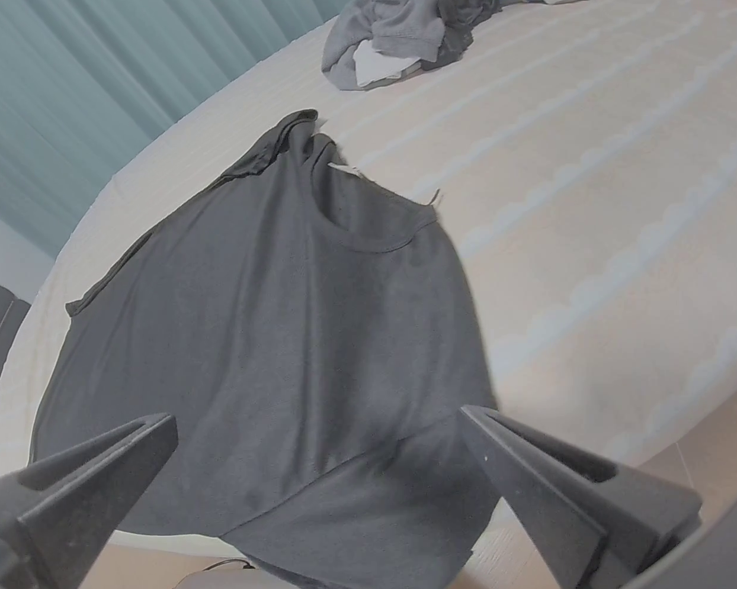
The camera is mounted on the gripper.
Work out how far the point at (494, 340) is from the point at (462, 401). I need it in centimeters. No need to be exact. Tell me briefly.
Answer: 4 centimeters
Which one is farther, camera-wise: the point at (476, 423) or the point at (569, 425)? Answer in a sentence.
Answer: The more distant is the point at (569, 425).
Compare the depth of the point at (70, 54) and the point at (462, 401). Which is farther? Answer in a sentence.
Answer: My answer is the point at (70, 54).
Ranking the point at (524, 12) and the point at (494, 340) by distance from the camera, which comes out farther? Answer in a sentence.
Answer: The point at (524, 12) sits farther back.
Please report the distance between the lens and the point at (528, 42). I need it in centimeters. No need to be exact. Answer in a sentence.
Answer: The camera is 31 centimeters from the point at (528, 42).
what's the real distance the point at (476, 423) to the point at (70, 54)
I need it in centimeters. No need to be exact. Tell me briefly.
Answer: Roughly 205 centimeters in a straight line.
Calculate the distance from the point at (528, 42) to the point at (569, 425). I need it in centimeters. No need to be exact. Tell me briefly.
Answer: approx 44 centimeters
